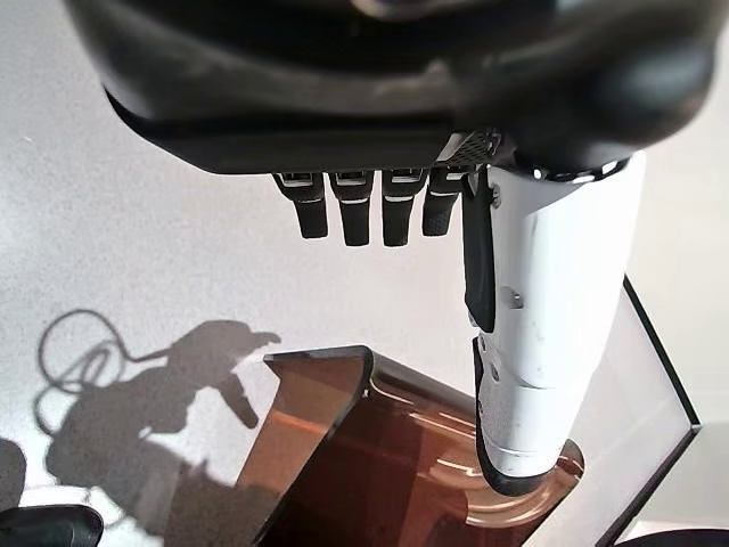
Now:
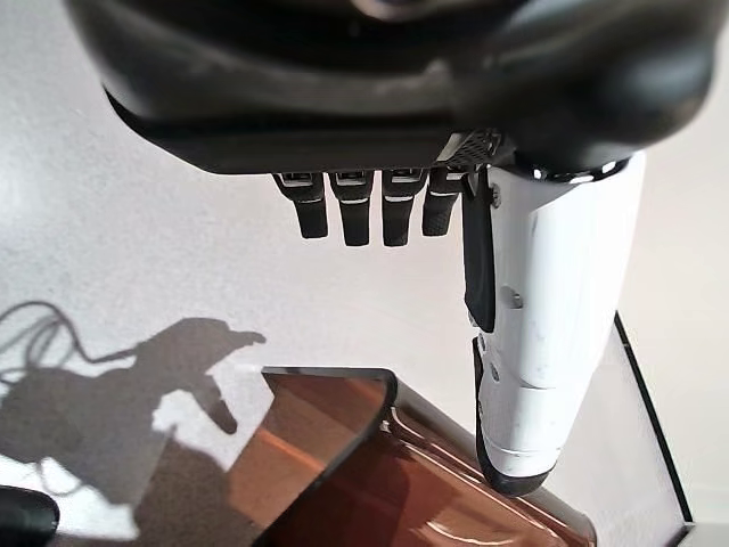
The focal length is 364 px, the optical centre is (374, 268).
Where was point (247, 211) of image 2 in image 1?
[221, 208]
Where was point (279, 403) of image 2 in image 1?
[286, 386]
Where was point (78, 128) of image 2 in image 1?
[34, 157]
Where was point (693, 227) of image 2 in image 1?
[670, 144]
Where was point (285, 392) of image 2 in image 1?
[289, 375]
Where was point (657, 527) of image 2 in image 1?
[662, 437]
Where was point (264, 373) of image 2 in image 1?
[267, 361]
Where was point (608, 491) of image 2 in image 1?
[614, 410]
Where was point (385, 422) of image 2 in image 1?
[365, 393]
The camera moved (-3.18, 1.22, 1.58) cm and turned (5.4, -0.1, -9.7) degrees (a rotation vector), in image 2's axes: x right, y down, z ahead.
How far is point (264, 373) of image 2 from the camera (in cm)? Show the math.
Match in image 1: (267, 361)
Lens distortion: small
Corrected for the turn = (267, 361) rotated by (-5.4, 0.1, 9.7) degrees = (247, 378)
Parallax in x = 247 − 264 = -17 px
Pixels from centre = 247 − 374 = -127 px
Depth = (focal length × move right − pixels from centre × move ahead) / parallax = (364 × (-3.18) − (-127) × 1.58) / (-17) = (-1157.52 − (-200.66)) / (-17) = -956.86 / (-17) = 56.3 cm
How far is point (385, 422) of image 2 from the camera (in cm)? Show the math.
Match in image 1: (365, 393)
Lens distortion: small
Corrected for the turn = (365, 393) rotated by (-5.4, 0.1, 9.7) degrees = (341, 429)
Parallax in x = 341 − 385 = -44 px
Pixels from centre = 341 − 374 = -33 px
Depth = (focal length × move right − pixels from centre × move ahead) / parallax = (364 × (-3.18) − (-33) × 1.58) / (-44) = (-1157.52 − (-52.14)) / (-44) = -1105.38 / (-44) = 25.1 cm
